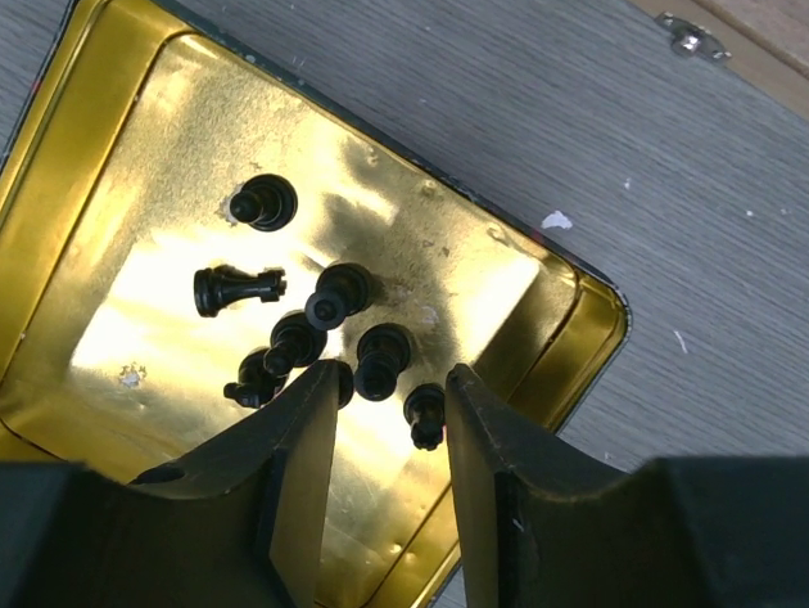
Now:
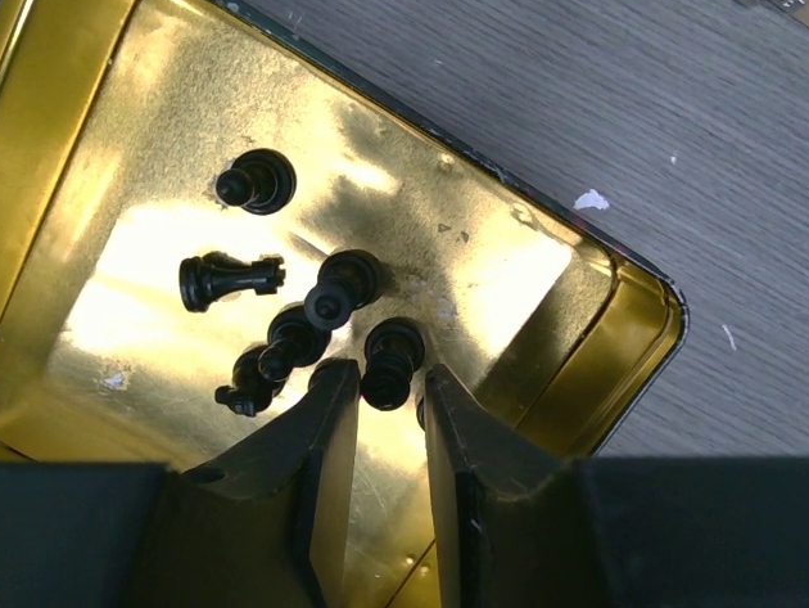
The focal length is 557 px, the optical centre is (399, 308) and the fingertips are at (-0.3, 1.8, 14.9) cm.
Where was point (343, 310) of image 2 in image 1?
[339, 313]
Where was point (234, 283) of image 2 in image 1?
[242, 291]
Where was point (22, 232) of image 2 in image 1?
[53, 245]
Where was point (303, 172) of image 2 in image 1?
[304, 194]
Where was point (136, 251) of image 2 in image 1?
[155, 264]
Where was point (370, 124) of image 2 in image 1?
[363, 153]
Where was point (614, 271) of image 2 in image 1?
[577, 283]
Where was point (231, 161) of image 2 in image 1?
[241, 184]
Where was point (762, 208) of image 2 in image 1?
[704, 228]
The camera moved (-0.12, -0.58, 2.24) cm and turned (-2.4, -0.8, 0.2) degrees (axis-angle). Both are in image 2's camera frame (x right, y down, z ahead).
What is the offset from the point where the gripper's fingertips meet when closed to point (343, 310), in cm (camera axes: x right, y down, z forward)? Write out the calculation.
Same point in image 1: (339, 313)
Lens distortion: small
With the camera's turn undone = (339, 313) rotated by (2.4, 0.8, -0.2) degrees = (347, 290)
Parallax in y = 290 - 310 = -20 px
Pixels from centre = 290 - 308 = -18 px
Depth = (focal length × move down - pixels from centre × move ahead) / parallax = (557 × (-0.58) - (-18) × 2.24) / (-20) = (-323.06 - (-40.32)) / (-20) = -282.74 / (-20) = 14.1 cm
Right of the camera = (x - centre x) × depth / focal length = (343 - 399) × 14.1 / 557 = -1.4 cm
Down from the camera = (y - centre y) × depth / focal length = (310 - 308) × 14.1 / 557 = 0.1 cm
From the fingertips = (right, down, depth) - fingertips = (-1.4, 0.1, 14.1) - (-0.3, 1.8, 14.9) = (-1.1, -1.7, -0.8) cm
Would the fingertips close on that exact spot? maybe
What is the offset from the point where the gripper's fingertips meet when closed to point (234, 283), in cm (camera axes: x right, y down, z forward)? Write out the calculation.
Same point in image 1: (242, 291)
Lens distortion: small
With the camera's turn undone = (242, 291) rotated by (2.4, 0.8, -0.2) degrees = (250, 268)
Parallax in x = 250 - 234 = 16 px
Pixels from centre = 250 - 399 = -149 px
Depth = (focal length × move right - pixels from centre × move ahead) / parallax = (557 × (-0.12) - (-149) × 2.24) / 16 = (-66.84 - (-333.76)) / 16 = 266.92 / 16 = 16.7 cm
Right of the camera = (x - centre x) × depth / focal length = (234 - 399) × 16.7 / 557 = -4.9 cm
Down from the camera = (y - centre y) × depth / focal length = (283 - 308) × 16.7 / 557 = -0.7 cm
From the fingertips = (right, down, depth) - fingertips = (-4.9, -0.7, 16.7) - (-0.3, 1.8, 14.9) = (-4.6, -2.5, 1.8) cm
Would the fingertips close on that exact spot? no
